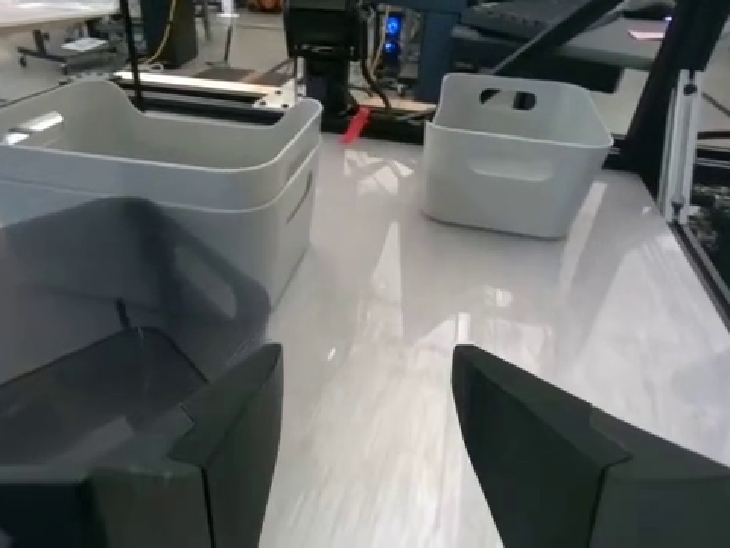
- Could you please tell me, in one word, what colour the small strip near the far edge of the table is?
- Red
- Point (206, 369) — depth?
- around 26.3 cm
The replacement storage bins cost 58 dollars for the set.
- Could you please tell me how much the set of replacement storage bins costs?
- The set of replacement storage bins costs 58 dollars.
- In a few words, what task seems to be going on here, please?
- Possibly handling storage bins
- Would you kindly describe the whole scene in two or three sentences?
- Two dark gripper fingers reach over a shiny, pale tabletop. Light grey plastic bins with handle holes stand to the left and at the far right, and a dark container is at the lower left. Behind the table is a workspace with frames, cables and other equipment.
- Tell me how far into the scene point (339, 242) sits, measured from the camera.
- around 39.1 cm
- At what distance from the camera does the dark grey basket at (15, 335) appear?
- around 23.9 cm
- How far does point (166, 239) lie from the point of view of this shot?
- around 24.7 cm
